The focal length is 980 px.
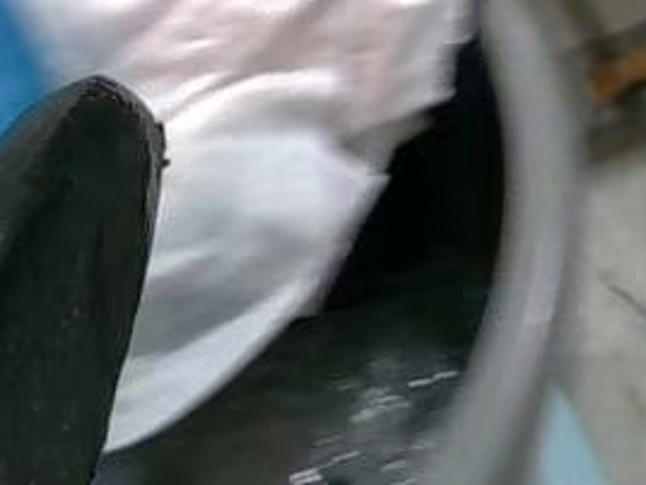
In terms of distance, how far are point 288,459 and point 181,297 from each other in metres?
0.06

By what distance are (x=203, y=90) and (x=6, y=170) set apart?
143 millimetres

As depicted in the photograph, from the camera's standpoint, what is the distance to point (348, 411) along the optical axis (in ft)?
0.83

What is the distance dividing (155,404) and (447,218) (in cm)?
9.2

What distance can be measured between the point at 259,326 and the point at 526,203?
0.07 metres

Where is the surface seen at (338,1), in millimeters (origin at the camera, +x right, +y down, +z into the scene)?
(4, -57, 226)

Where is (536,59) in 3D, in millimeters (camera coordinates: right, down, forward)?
(56, -47, 245)

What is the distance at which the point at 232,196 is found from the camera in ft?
0.68

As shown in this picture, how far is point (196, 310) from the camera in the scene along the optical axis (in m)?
0.20

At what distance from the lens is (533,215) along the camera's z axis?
21.4 centimetres

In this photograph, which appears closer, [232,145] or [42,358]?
[42,358]

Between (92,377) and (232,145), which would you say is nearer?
(92,377)

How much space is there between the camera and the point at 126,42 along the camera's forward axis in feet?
0.70

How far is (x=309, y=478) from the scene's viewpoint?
0.805 feet

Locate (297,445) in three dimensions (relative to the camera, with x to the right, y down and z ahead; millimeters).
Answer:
(-6, 49, 247)

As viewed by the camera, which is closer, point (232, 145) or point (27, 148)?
point (27, 148)

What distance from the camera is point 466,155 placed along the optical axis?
25.2cm

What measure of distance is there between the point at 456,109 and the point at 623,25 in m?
0.81

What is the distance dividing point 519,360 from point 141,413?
0.08m

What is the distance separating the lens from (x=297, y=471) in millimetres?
245

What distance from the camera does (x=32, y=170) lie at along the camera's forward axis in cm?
7.6
